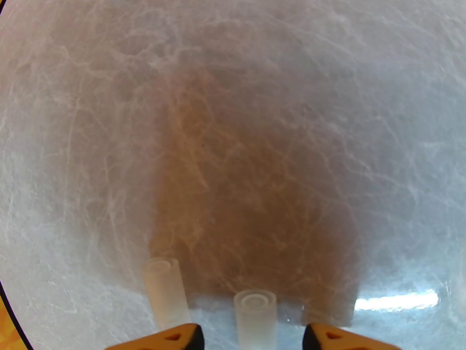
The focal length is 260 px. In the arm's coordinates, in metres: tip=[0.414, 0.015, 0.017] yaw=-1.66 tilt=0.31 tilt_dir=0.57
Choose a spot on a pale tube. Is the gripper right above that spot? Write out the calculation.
Pale tube: at (255, 307)
Spot straight below the gripper: (233, 322)
Gap right in the image ~ 0.008 m
Gap up in the image ~ 0.011 m
Image right, in the arm's axes = (cos(yaw), sin(yaw)) = (cos(-1.66), sin(-1.66)) = (-0.089, -0.996)
Image up, in the arm's axes = (-sin(yaw), cos(yaw)) = (0.996, -0.089)
Move = gap right * image right + gap up * image up = 0.008 * (-0.089, -0.996) + 0.011 * (0.996, -0.089) = (0.010, -0.009) m
New position = tip + move = (0.414, 0.015) + (0.010, -0.009) = (0.424, 0.006) m
Distance to move = sqrt(0.010**2 + (-0.009)**2) = 0.013 m
Lined up (within 0.02 m)? 0.013 < 0.02, so yes
